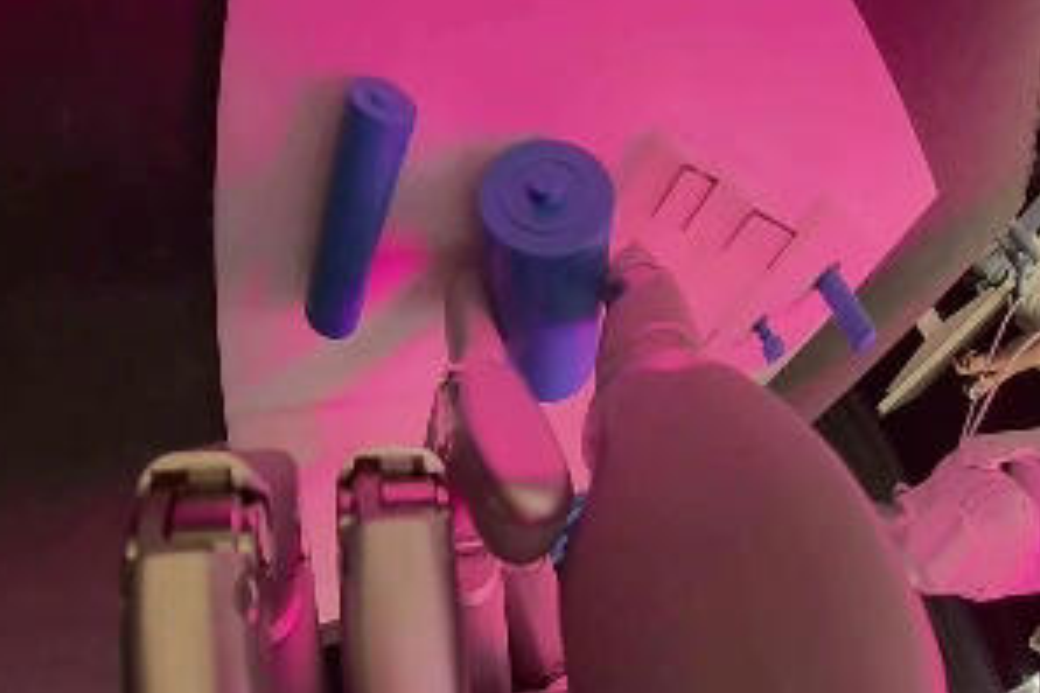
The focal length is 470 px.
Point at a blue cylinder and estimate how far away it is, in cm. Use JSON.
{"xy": [376, 124], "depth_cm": 7.2}
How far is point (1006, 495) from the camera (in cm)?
27.8
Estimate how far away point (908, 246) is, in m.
0.33
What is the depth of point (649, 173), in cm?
13.2
